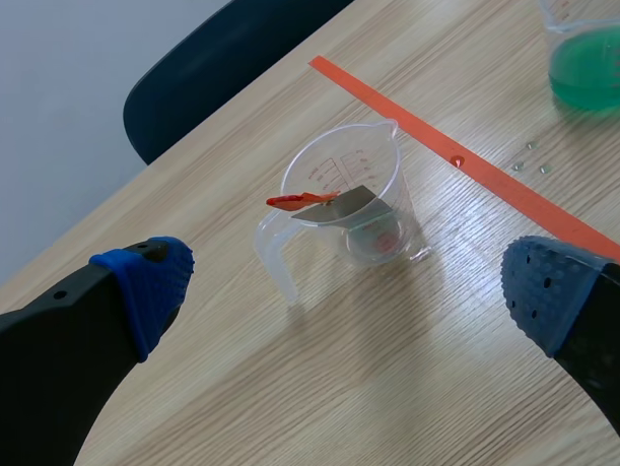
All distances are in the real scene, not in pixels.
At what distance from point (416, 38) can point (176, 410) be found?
1.574 feet

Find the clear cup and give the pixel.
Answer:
(343, 186)

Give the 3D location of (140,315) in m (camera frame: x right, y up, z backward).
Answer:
(-0.040, -0.019, -0.094)

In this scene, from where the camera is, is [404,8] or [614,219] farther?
[404,8]

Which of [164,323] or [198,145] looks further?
[198,145]

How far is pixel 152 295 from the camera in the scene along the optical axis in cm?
9.8

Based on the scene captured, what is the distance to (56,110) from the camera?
79.7 cm

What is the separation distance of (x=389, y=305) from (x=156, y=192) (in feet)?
1.279

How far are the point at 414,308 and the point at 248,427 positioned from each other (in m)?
0.157

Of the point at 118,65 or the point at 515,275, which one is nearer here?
the point at 515,275

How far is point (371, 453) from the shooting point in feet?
0.838

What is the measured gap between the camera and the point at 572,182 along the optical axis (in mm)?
291

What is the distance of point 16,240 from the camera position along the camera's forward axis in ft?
2.259

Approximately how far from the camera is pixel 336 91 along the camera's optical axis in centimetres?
49.3

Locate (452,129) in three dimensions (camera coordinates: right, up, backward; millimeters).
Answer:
(133, 97, -373)

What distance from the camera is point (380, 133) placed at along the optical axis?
29.4 cm

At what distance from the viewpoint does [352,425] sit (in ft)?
0.887

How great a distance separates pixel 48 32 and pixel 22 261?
0.469 meters
